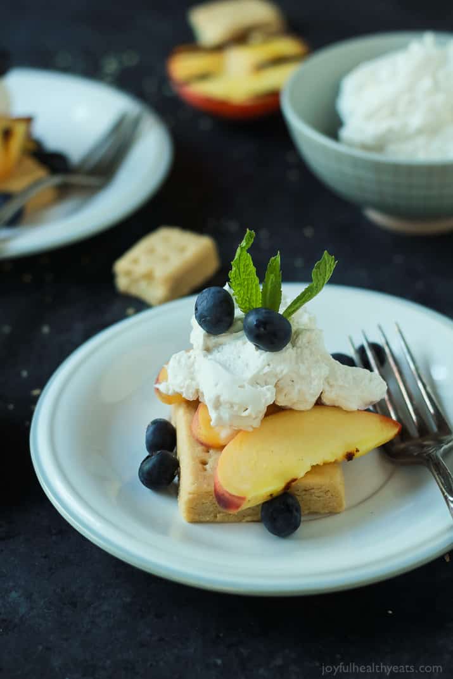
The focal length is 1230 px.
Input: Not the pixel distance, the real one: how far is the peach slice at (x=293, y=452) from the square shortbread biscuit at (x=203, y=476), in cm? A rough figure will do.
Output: That's roughly 3 cm.
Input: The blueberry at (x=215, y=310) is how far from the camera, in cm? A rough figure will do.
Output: 44 cm.
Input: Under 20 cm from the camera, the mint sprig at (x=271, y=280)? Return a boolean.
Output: false
